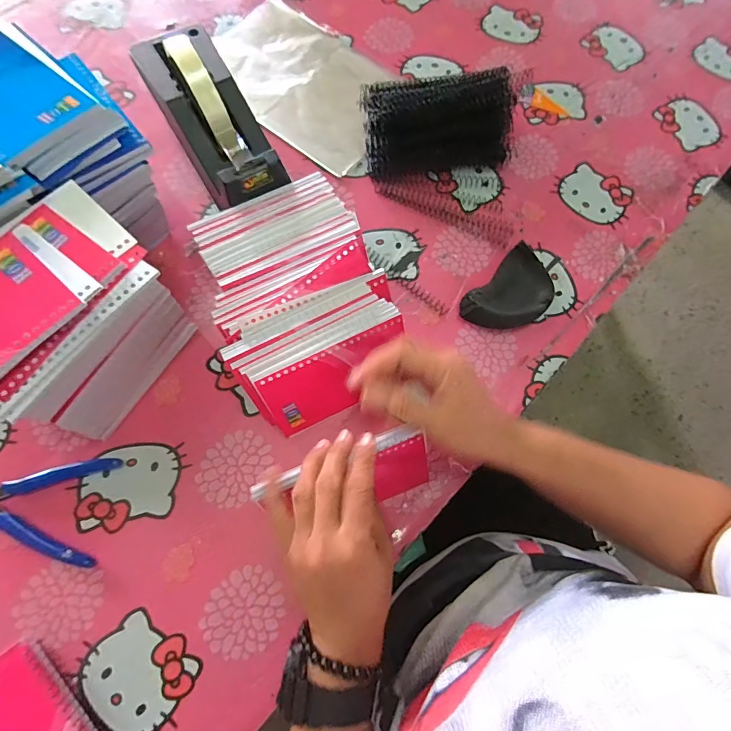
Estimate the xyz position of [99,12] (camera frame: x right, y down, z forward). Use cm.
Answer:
(-34.3, -46.1, 56.0)

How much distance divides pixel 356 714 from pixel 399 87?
55.4 centimetres

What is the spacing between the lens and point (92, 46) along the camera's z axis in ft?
1.759

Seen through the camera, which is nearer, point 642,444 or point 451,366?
point 451,366

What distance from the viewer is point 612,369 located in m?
1.244

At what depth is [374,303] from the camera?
0.345 meters

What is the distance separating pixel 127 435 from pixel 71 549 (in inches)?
3.77

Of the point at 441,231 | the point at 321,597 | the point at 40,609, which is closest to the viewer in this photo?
the point at 321,597

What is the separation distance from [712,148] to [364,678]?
66.8cm

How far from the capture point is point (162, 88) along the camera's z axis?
39.5cm

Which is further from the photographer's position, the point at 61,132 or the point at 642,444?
the point at 642,444

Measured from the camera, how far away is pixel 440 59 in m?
0.528

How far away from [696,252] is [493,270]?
143.5cm

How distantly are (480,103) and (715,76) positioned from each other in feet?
1.187

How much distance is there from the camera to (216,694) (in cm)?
32.0

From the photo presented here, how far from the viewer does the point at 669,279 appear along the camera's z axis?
52.35 inches

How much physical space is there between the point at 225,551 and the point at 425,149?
46.0 cm

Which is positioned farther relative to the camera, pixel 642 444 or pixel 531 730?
pixel 642 444

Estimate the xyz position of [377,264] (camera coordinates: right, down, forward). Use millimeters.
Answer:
(15, -107, 431)

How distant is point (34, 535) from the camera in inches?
13.80

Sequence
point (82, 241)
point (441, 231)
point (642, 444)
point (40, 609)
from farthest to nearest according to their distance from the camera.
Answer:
point (642, 444) > point (441, 231) > point (40, 609) > point (82, 241)

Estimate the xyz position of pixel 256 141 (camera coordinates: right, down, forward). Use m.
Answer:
(-0.102, -0.215, 0.399)

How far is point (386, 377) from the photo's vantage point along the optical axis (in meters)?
0.275
